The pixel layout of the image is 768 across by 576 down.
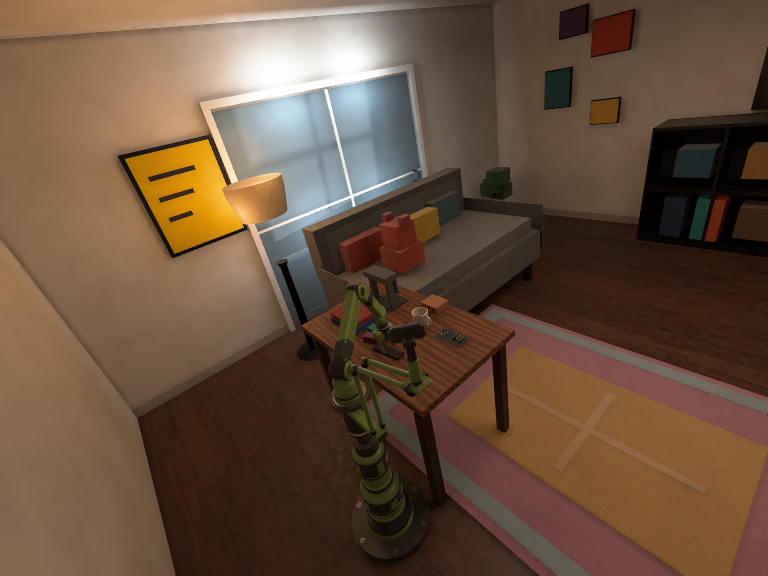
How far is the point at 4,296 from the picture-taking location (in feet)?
5.952

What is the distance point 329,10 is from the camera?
10.093ft

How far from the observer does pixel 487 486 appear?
1.953m

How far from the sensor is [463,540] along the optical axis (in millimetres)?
1765

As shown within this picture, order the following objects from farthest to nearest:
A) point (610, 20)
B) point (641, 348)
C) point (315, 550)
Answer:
point (610, 20) > point (641, 348) > point (315, 550)

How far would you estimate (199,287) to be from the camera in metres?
3.120

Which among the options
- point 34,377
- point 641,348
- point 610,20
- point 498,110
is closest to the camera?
point 34,377

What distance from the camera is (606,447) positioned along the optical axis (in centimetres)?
200.1

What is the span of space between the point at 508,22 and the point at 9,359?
5.617 m

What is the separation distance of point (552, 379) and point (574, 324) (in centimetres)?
73.1

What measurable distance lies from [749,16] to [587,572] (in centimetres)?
442.9

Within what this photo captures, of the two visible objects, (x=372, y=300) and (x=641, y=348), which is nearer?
(x=372, y=300)

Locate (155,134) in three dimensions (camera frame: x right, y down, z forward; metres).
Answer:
(-1.706, -1.146, 2.647)

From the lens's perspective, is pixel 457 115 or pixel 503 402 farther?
pixel 457 115

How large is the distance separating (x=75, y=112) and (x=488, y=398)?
3377mm

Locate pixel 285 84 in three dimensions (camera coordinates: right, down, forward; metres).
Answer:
(-0.873, -1.804, 3.143)

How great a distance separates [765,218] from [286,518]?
4.552 m

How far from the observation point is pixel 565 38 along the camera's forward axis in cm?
399.8

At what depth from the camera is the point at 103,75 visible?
7.832ft

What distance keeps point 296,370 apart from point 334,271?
95.5cm

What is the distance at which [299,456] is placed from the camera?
238.8 centimetres

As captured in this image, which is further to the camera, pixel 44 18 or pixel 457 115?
pixel 457 115

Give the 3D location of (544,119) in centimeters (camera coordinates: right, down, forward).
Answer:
(209.3, -219.8, 462.3)
